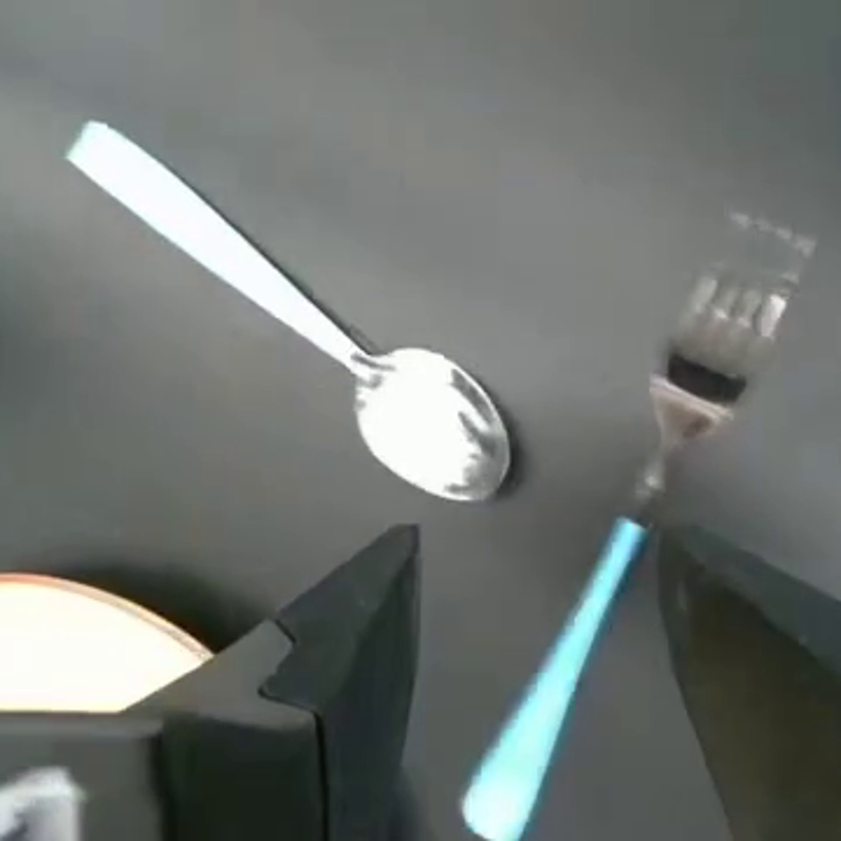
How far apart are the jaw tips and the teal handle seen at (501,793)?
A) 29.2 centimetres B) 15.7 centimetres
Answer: B
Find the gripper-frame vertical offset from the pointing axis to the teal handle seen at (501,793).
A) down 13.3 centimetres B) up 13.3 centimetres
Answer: A
